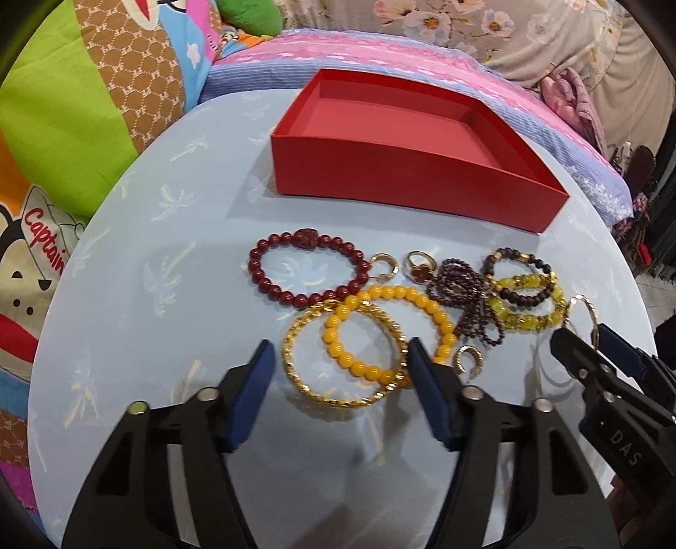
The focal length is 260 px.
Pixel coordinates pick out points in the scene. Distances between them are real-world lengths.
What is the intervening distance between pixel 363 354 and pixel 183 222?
6.11 inches

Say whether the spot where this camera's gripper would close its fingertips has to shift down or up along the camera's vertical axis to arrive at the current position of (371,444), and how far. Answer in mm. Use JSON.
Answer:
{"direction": "down", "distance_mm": 45}

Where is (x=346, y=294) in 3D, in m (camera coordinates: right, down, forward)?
(0.005, 0.011, 0.140)

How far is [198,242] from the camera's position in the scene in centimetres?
15.7

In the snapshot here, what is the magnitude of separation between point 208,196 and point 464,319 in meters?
0.20

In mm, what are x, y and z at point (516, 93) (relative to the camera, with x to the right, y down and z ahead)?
(674, -684, 625)

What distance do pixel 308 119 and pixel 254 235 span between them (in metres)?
0.18

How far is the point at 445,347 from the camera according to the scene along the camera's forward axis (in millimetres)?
126

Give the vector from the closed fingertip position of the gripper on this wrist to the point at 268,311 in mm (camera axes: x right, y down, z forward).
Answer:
(-37, -15, 5)

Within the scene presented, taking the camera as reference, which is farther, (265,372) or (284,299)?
(284,299)

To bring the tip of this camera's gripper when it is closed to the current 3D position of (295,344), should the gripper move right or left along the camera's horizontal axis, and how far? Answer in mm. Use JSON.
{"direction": "left", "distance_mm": 21}

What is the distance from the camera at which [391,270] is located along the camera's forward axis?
0.515ft

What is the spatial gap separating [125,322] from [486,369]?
0.717ft

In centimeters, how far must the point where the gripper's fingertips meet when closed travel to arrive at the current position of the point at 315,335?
1.2

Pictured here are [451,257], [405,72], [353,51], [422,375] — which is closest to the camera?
[422,375]

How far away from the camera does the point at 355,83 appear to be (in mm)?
292

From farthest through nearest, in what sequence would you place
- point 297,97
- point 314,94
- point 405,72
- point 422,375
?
point 405,72 → point 314,94 → point 297,97 → point 422,375

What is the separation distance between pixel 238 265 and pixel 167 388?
0.275ft

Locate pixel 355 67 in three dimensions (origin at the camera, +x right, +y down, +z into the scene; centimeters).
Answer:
(3.1, -37.5, 36.1)

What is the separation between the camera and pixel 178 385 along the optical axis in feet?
0.35

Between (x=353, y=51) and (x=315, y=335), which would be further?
(x=353, y=51)

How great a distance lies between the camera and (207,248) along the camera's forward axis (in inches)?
6.11

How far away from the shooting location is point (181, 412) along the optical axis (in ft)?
0.20

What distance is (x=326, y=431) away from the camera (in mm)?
104

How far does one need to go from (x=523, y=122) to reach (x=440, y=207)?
0.47m

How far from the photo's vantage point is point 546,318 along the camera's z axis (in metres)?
0.14

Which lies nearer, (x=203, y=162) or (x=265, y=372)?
(x=265, y=372)
